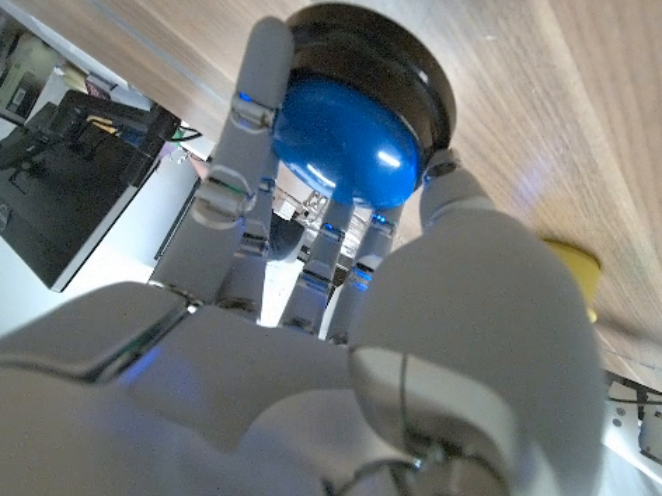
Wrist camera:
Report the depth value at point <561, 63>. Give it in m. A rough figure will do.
approx. 0.13 metres
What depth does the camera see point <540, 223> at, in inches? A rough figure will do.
approx. 10 inches
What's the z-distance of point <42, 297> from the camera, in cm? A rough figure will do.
approx. 199 centimetres
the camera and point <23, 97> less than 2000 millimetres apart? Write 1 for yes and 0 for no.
1
